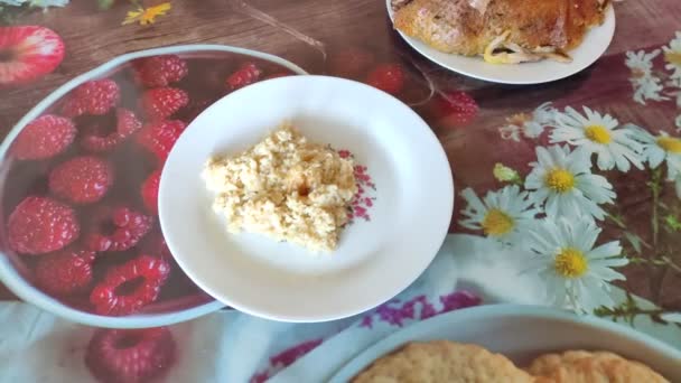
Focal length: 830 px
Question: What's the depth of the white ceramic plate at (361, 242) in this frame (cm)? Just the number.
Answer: 55.4

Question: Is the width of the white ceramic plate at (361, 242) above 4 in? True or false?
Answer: True

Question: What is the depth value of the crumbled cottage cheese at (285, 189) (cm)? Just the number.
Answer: 56.2

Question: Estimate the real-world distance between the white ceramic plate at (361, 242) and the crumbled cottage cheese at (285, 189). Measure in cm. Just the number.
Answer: 6.3

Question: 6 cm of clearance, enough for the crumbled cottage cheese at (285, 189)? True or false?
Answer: False

